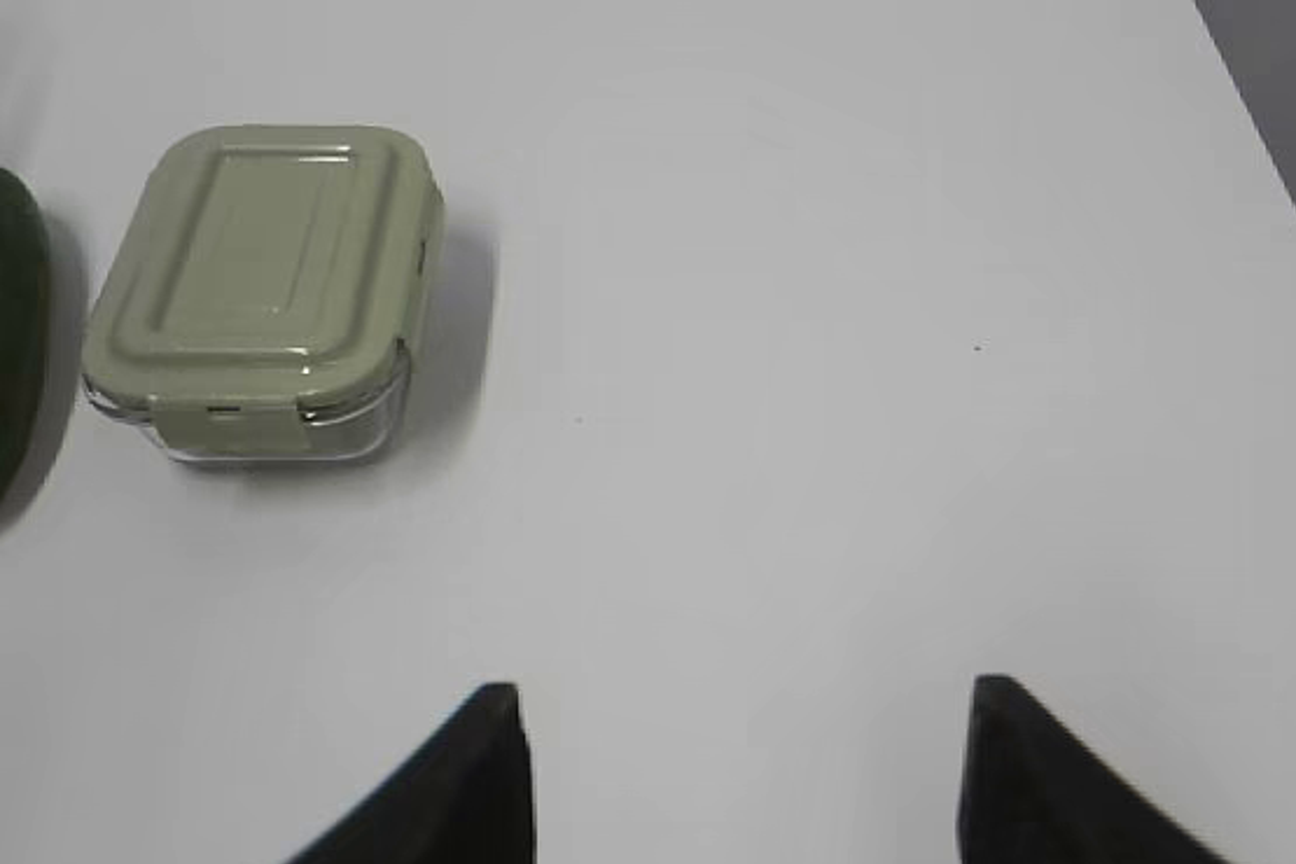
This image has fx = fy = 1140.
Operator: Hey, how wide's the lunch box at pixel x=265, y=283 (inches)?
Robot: Around 4.0in across.
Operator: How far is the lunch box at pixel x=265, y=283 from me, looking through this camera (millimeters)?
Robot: The lunch box at pixel x=265, y=283 sits about 385mm away.
